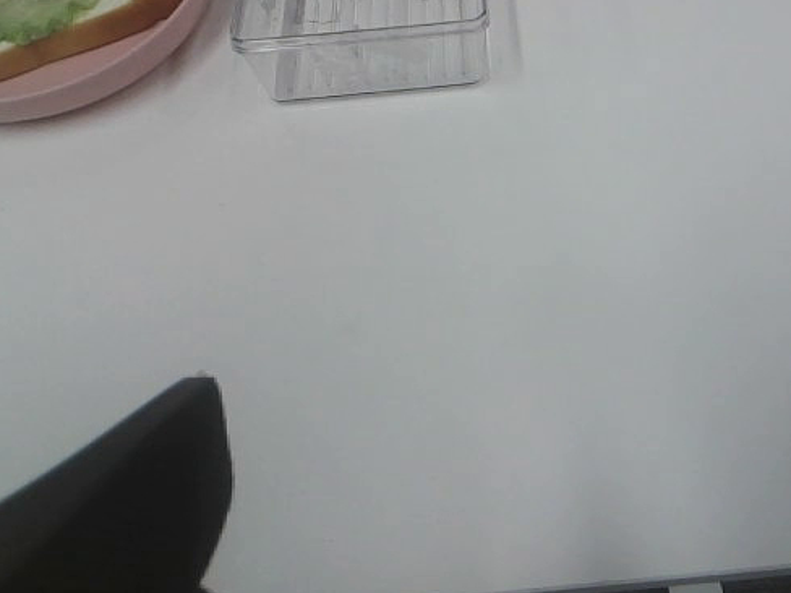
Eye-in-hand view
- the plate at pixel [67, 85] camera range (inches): 16.9
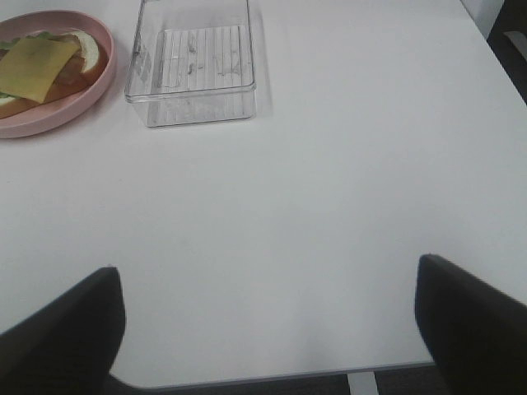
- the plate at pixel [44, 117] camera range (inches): 17.0
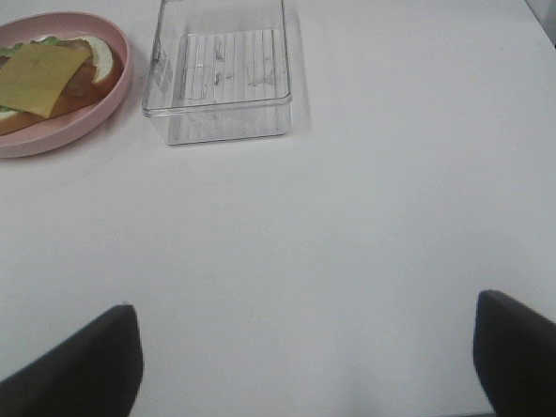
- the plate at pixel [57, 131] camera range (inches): 17.0
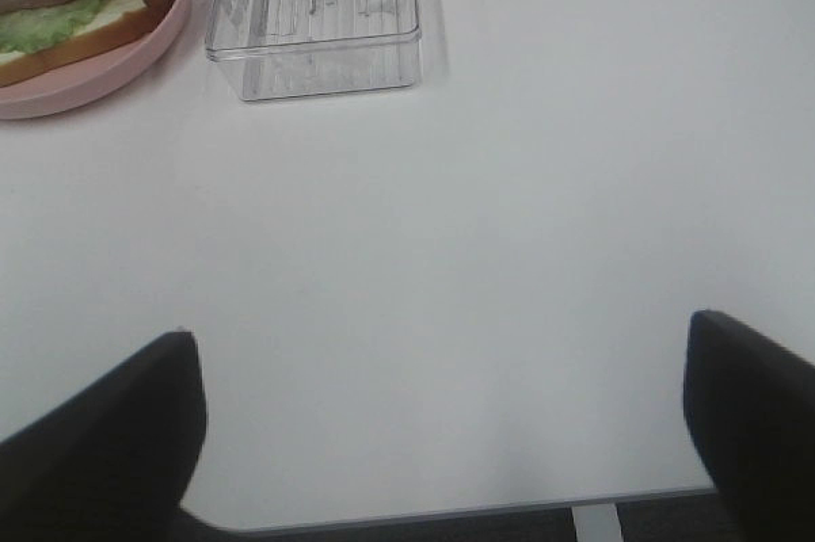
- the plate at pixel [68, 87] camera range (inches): 16.9
